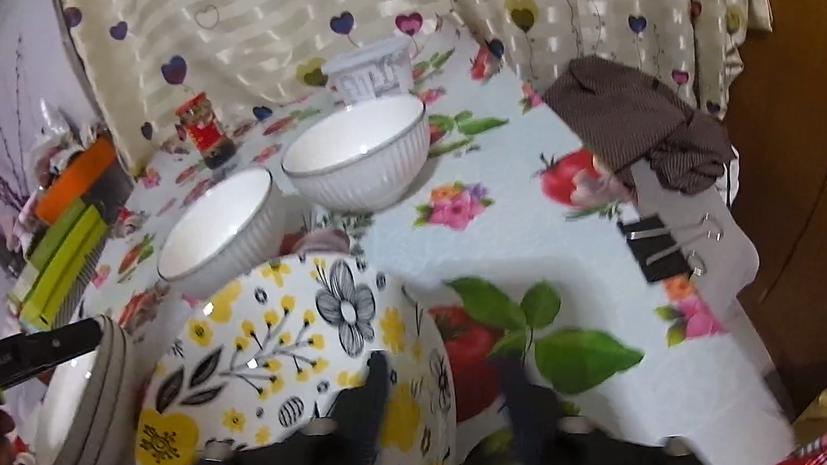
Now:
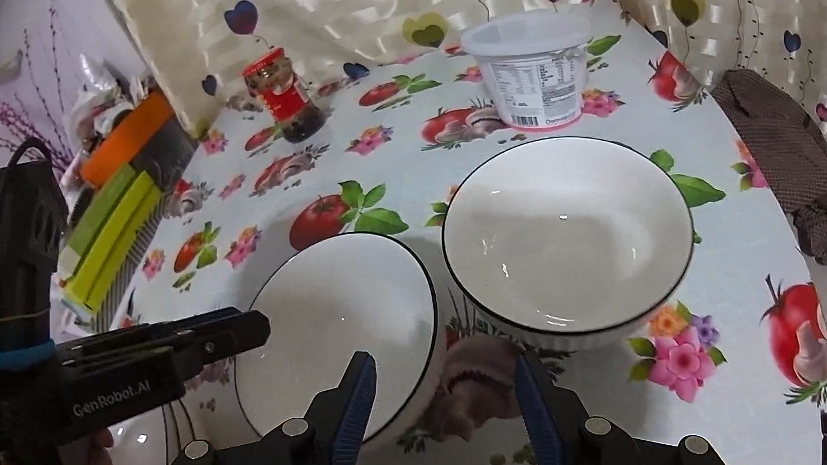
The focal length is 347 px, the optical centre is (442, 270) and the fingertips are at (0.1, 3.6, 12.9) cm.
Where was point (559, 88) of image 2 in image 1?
[386, 86]
